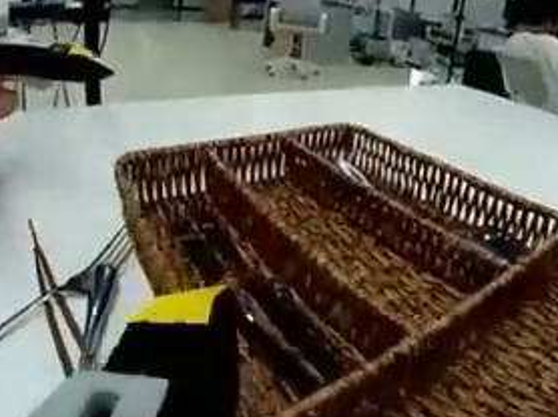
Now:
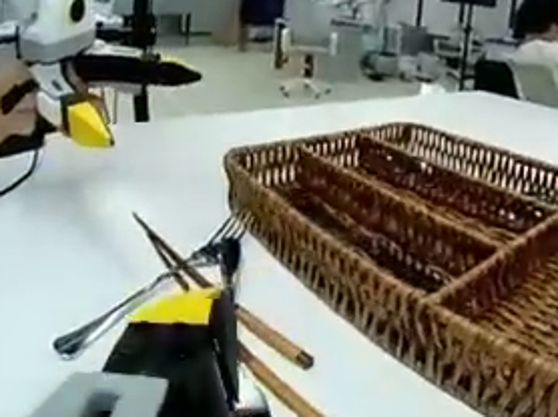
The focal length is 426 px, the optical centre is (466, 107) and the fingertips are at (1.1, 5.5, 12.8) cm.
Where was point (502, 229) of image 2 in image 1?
[436, 279]
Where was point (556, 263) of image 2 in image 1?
[501, 335]
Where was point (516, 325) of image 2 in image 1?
out of view
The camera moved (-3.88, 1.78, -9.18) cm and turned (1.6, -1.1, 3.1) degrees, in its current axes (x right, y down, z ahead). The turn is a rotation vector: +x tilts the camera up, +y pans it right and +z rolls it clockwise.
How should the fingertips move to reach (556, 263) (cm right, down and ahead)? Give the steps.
Same point in image 1: (501, 335)
Lens distortion: too large to triangulate
Depth ≈ 31.4 cm
Right of the camera ≈ 7.1 cm
Down from the camera ≈ 12.3 cm
Offset = (right, down, depth) - fingertips = (7.1, 12.3, 31.4) - (1.1, 5.5, 12.8) = (6.0, 6.8, 18.6) cm
Would closing now pinch that exact spot? no
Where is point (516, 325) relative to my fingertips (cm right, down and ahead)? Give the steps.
Same point in image 1: out of view, so can't triangulate
Depth ≈ 23.8 cm
Right of the camera ≈ 3.1 cm
Down from the camera ≈ 13.6 cm
Offset = (right, down, depth) - fingertips = (3.1, 13.6, 23.8) - (1.1, 5.5, 12.8) = (2.0, 8.1, 11.0) cm
Would closing now pinch that exact spot? no
